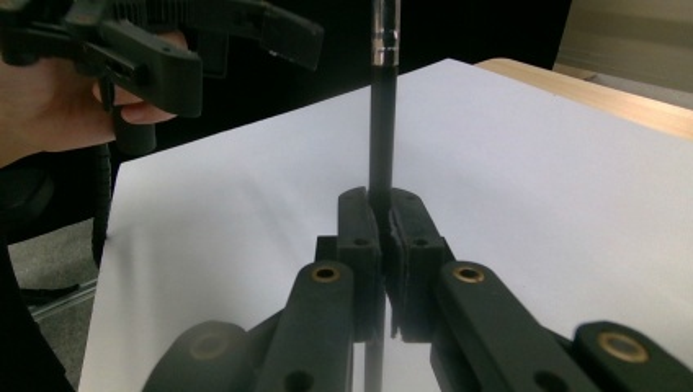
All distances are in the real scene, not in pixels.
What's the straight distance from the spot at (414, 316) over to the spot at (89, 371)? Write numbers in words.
Two hundred forty-four millimetres.
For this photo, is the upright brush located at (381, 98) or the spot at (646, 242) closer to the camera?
The upright brush located at (381, 98).
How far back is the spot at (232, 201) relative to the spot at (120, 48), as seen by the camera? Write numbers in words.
Two hundred fifteen millimetres.
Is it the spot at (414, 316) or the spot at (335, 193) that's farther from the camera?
The spot at (335, 193).
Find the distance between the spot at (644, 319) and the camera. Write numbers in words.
One hundred ninety-three millimetres.
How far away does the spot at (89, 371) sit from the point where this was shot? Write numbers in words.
Two hundred twenty-three millimetres.
